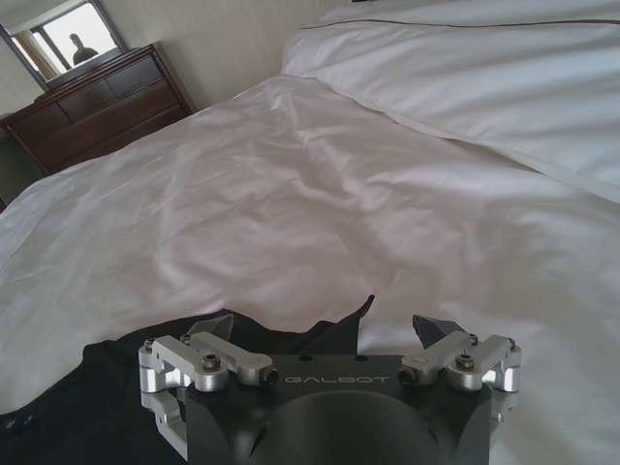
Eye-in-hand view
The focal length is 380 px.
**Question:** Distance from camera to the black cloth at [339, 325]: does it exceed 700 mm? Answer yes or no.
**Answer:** no

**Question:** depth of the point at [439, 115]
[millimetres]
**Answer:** It's 513 mm away.

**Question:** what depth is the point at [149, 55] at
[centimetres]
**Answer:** 251.6 cm.

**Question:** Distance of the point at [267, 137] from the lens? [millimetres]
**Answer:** Around 799 mm.

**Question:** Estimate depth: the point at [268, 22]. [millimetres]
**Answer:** Depth: 2996 mm.

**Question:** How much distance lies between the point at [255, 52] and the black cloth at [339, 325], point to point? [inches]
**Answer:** 125.8 in or so.

